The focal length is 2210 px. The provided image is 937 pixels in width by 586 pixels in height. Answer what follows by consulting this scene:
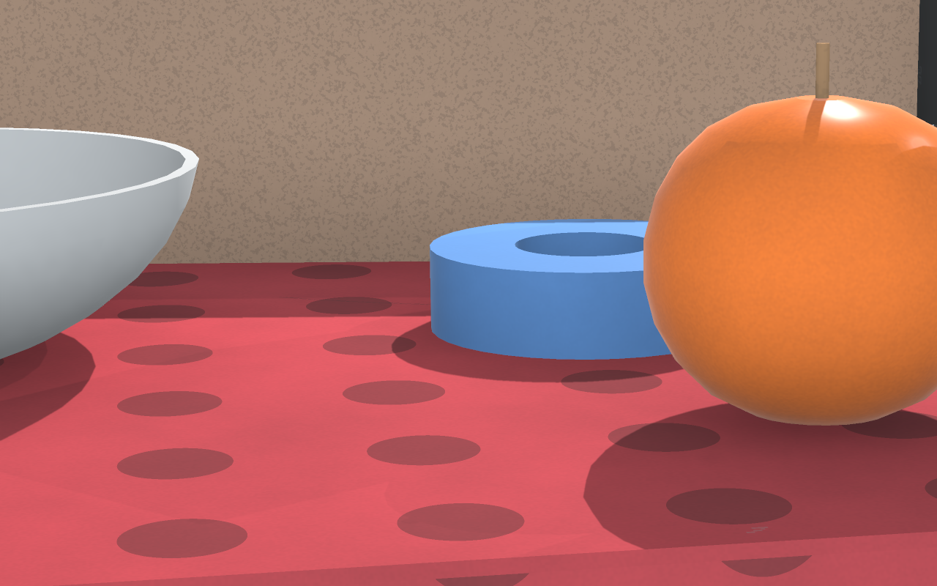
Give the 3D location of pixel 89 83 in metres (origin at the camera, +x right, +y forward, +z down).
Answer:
(-0.101, 0.586, -0.056)

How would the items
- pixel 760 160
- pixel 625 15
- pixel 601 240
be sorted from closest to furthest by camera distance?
pixel 760 160 < pixel 601 240 < pixel 625 15

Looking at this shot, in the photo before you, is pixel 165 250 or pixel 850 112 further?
pixel 165 250

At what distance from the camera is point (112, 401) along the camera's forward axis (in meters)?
0.444

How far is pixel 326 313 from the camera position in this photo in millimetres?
527

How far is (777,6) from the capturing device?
577 mm

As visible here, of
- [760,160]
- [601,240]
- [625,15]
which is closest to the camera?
[760,160]

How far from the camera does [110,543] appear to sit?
35.2cm

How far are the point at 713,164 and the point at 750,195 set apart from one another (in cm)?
1.2

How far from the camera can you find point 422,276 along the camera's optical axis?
0.572 metres

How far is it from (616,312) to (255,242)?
150 mm

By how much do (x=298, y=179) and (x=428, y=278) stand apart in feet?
0.160

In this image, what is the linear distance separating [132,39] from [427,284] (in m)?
0.104

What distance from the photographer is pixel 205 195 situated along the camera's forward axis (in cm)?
59.1

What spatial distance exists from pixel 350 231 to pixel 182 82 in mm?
59

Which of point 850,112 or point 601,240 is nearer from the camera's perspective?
point 850,112

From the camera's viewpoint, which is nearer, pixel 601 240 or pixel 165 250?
pixel 601 240

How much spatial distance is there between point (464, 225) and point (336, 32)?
0.061m

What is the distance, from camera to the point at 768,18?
0.578m

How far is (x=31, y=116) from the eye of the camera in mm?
588

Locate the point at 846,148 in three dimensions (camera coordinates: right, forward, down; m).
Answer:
(0.067, 0.392, -0.026)

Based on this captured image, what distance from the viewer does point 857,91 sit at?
58.1cm

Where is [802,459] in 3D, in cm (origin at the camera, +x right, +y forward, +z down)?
(6.0, 39.5, 3.0)
